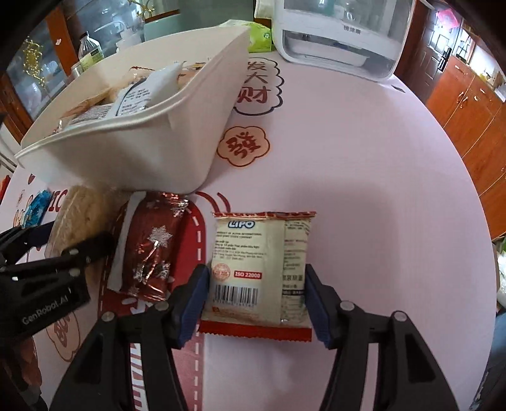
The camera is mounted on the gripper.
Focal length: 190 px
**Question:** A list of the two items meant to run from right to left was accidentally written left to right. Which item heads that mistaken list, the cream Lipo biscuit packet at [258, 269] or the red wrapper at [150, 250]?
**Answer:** The red wrapper.

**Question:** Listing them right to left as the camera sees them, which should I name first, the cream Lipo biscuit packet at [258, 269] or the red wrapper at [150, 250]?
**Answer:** The cream Lipo biscuit packet.

